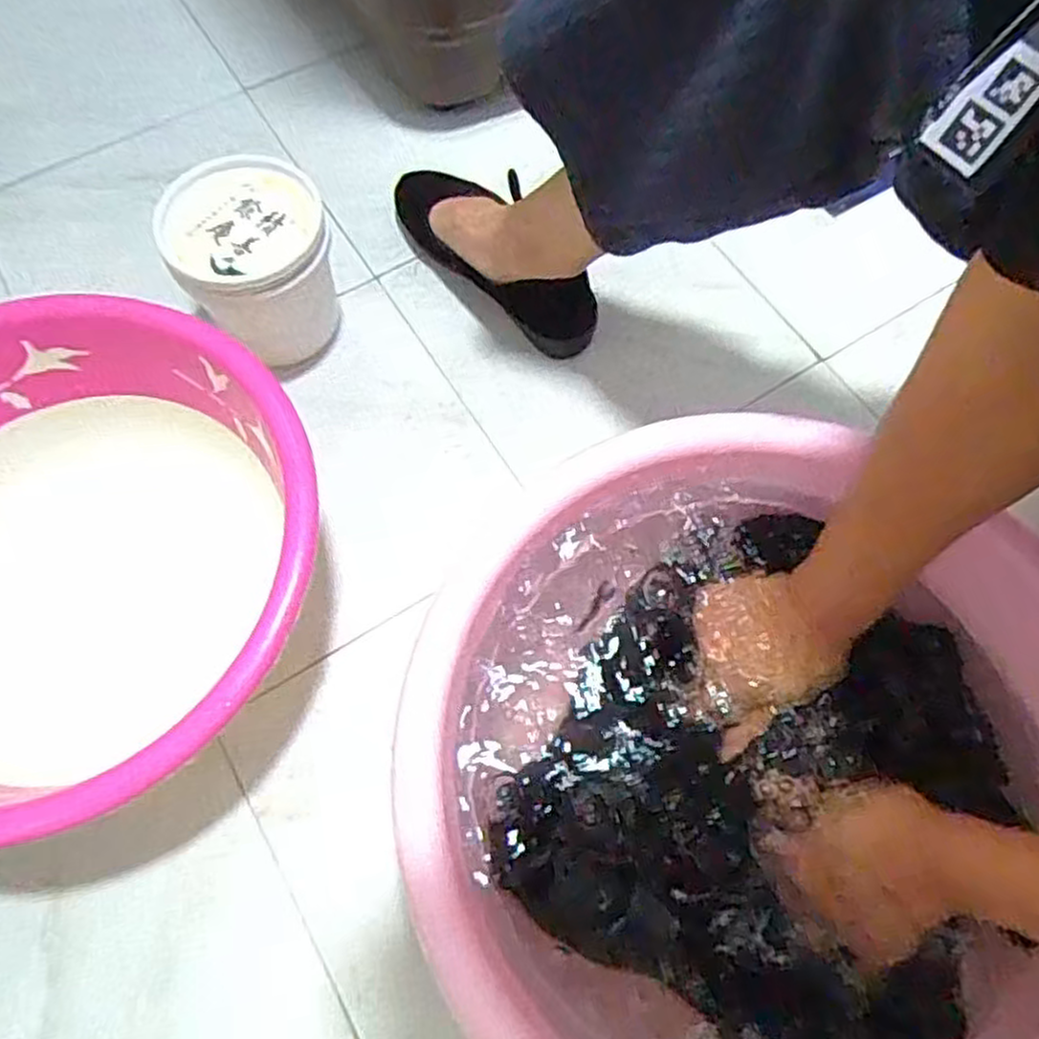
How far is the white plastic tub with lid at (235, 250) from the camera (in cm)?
64.5
